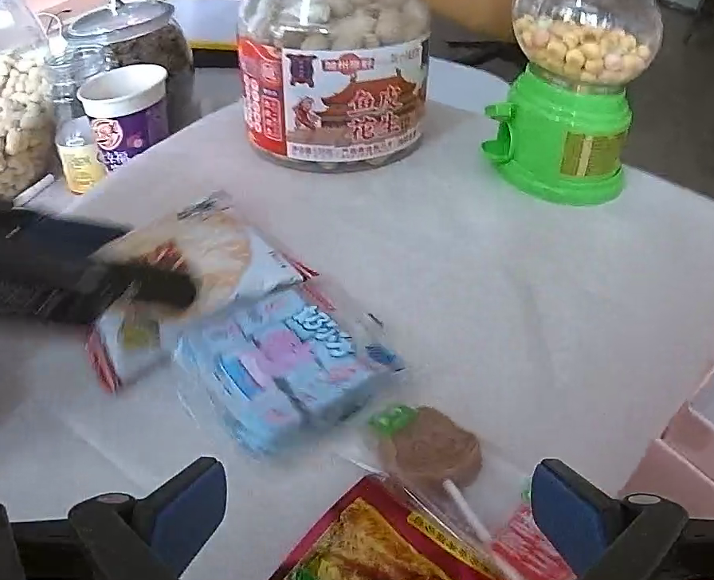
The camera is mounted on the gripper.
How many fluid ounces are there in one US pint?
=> There are 16 US fluid ounces in one US pint.
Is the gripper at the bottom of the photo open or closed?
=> It is open.
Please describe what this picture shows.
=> The picture shows a table with a pale covering, on which there are packaged snacks, a wrapped lollipop, clear jars of food, a purple and white cup and a green dispenser, with two dark gripper fingers at the bottom edge.
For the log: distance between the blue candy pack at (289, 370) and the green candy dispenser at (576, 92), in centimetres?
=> Around 21.8cm.
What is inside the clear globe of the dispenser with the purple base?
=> The dispenser's base is in fact bright green, and its clear globe holds small, round, pale yellow and pinkish pieces.
